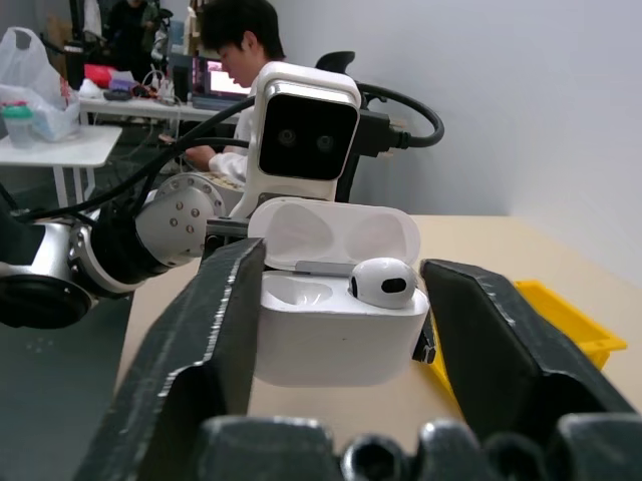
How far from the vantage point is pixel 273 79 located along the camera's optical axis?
0.549 feet

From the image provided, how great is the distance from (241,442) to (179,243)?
23.1 centimetres

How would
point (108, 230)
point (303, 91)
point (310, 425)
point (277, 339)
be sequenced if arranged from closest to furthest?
1. point (310, 425)
2. point (277, 339)
3. point (303, 91)
4. point (108, 230)

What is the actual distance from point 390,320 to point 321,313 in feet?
0.06

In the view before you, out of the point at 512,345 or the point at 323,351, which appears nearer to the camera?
the point at 512,345

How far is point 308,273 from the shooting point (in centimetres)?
12.3

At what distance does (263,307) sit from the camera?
0.10m

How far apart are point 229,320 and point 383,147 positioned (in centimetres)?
15.4

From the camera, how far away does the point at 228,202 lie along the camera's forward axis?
261mm

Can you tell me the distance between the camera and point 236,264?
0.262 ft

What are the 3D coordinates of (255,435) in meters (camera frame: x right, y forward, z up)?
(-0.008, 0.054, -0.027)

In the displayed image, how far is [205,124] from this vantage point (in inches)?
9.88

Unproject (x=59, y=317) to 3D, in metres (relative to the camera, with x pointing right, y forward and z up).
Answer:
(-0.184, 0.281, -0.055)

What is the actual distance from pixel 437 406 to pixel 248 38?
1.09 meters

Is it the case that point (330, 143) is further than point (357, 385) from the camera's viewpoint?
Yes

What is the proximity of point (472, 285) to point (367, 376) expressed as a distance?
4.8cm

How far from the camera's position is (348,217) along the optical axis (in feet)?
0.41

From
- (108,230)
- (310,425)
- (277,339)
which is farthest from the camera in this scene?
(108,230)

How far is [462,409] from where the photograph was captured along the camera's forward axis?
80 millimetres

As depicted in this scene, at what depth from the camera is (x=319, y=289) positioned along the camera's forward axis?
112mm

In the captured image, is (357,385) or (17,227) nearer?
(357,385)

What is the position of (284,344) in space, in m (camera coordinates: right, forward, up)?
(-0.008, 0.102, -0.027)

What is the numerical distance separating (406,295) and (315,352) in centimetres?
2.8
